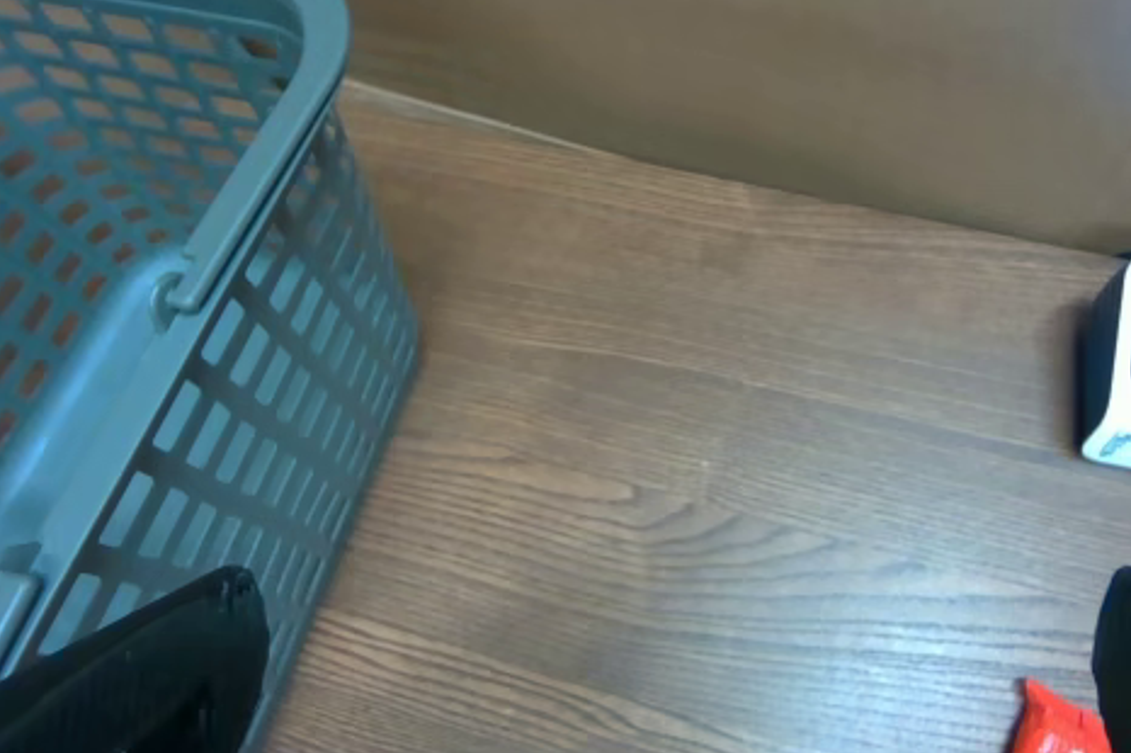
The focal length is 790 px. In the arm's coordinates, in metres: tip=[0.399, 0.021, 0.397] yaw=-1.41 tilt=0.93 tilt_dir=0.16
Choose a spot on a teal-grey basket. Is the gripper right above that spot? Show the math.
Teal-grey basket: pixel (156, 321)
Spot straight below the gripper: (669, 712)
Gap right in the image ~ -0.182 m
Gap up in the image ~ 0.116 m
Image right, in the arm's axes = (cos(yaw), sin(yaw)) = (cos(-1.41), sin(-1.41)) = (0.160, -0.987)
Image up, in the arm's axes = (-sin(yaw), cos(yaw)) = (0.987, 0.160)
Move = gap right * image right + gap up * image up = -0.182 * (0.160, -0.987) + 0.116 * (0.987, 0.160) = (0.085, 0.198) m
New position = tip + move = (0.399, 0.021) + (0.085, 0.198) = (0.484, 0.219) m
Length of the move = sqrt(0.085**2 + 0.198**2) = 0.215 m
Lined up (within 0.02 m)? 0.215 >= 0.02, so no
